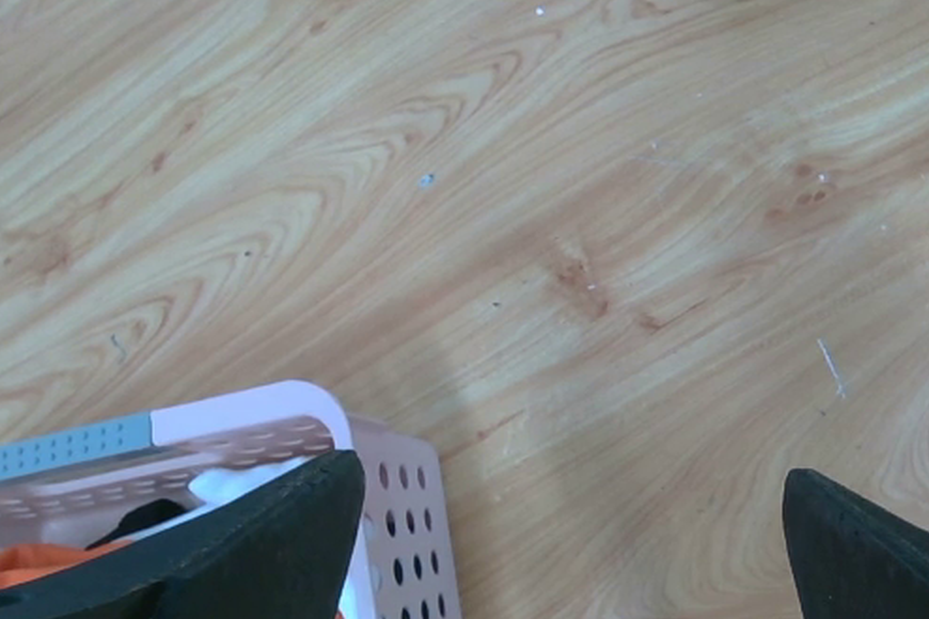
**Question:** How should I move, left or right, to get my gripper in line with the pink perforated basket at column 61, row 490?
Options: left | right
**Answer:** left

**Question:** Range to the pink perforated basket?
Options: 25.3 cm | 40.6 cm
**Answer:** 25.3 cm

